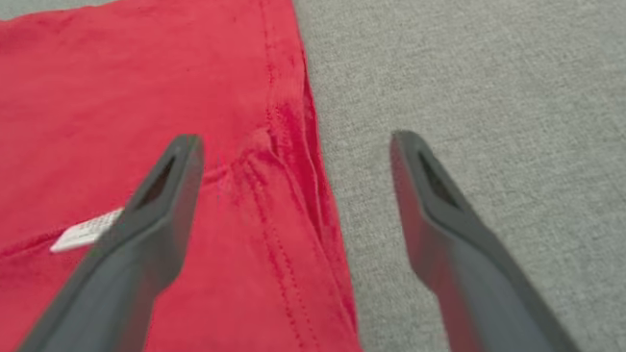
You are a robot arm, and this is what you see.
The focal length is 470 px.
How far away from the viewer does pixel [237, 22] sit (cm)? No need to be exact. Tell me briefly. 24 cm, roughly.
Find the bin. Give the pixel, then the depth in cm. I don't see any bin in this image.
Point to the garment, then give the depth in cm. [48, 102], 23 cm
